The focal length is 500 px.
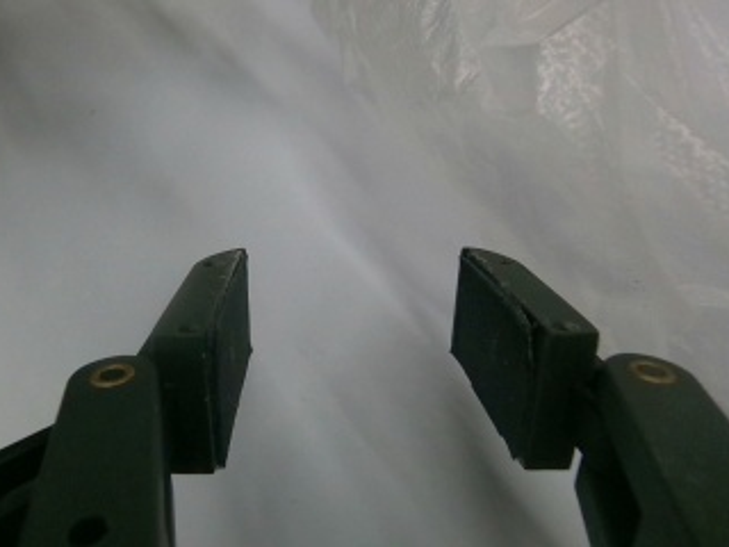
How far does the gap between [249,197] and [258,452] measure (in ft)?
0.26

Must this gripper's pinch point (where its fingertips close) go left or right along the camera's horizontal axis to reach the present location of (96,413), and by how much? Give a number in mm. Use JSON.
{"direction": "left", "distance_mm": 32}

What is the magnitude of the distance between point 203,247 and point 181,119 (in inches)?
2.42

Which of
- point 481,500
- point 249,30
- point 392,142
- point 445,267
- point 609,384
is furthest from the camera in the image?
point 249,30

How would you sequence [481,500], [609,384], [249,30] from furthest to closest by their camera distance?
[249,30] > [481,500] > [609,384]

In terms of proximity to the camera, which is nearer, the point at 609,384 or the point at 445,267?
the point at 609,384

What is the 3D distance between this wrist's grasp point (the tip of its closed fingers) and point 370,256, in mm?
33

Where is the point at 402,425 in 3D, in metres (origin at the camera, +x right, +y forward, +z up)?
(0.009, 0.120, -0.036)

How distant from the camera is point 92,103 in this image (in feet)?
0.65

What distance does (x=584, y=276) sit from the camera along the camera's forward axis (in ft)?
0.43

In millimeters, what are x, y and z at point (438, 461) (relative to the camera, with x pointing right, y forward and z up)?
(17, 115, -43)

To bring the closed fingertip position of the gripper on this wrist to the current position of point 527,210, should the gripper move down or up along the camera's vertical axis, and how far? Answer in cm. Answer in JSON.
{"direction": "up", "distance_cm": 2.4}

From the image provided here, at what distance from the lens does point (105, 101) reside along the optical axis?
0.20 meters

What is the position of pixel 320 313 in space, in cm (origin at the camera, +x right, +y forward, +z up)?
(-1.2, 13.6, -1.1)

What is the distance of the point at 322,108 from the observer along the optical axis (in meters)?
0.17

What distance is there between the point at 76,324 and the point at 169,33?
13.9 centimetres

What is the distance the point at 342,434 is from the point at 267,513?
0.082ft

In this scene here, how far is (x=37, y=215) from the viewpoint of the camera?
0.558 ft

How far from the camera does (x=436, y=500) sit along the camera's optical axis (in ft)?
0.36

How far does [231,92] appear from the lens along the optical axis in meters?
0.19

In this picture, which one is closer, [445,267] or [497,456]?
[497,456]

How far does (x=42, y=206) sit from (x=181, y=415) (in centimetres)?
14.5

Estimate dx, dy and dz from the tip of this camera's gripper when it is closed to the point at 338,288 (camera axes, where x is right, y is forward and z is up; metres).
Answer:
(-0.007, 0.027, 0.002)

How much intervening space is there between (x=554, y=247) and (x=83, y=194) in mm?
158

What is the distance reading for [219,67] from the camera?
0.635ft

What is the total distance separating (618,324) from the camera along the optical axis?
0.13m

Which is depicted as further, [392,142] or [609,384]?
[392,142]
